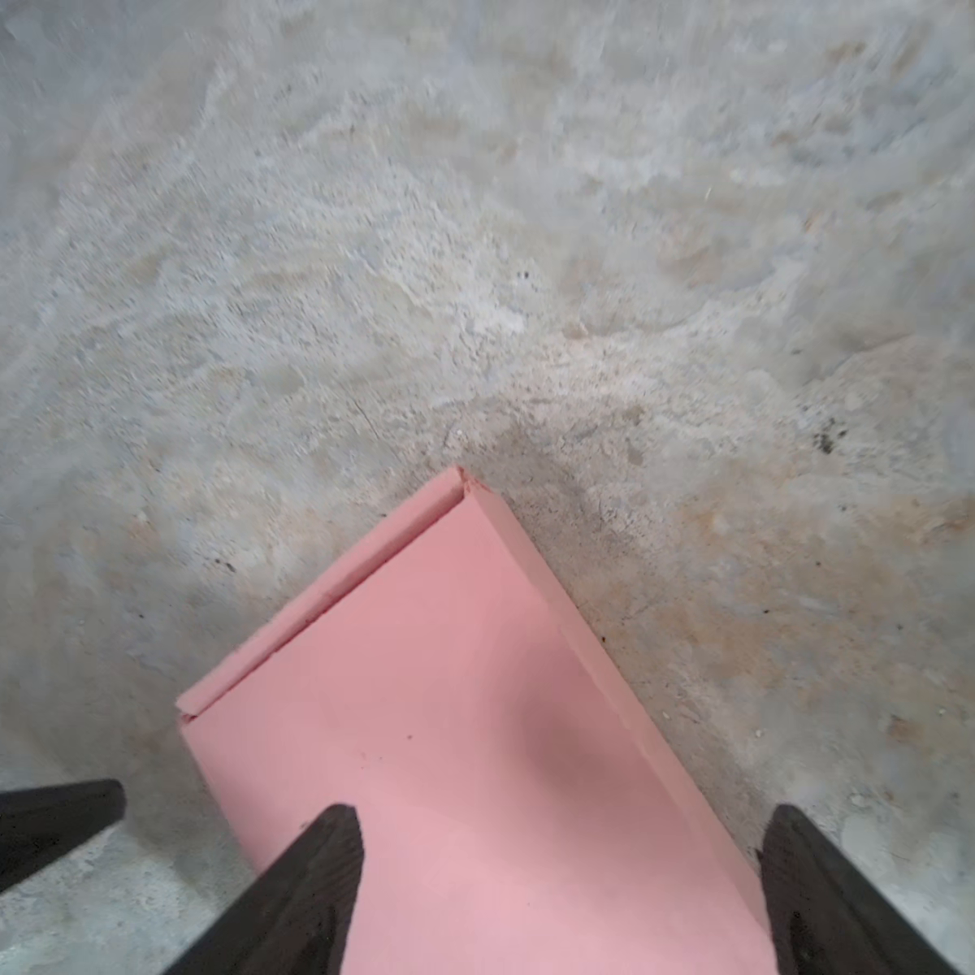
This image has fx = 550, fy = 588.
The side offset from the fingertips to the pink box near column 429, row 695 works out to 3 cm left.
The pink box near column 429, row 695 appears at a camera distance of 14 cm.
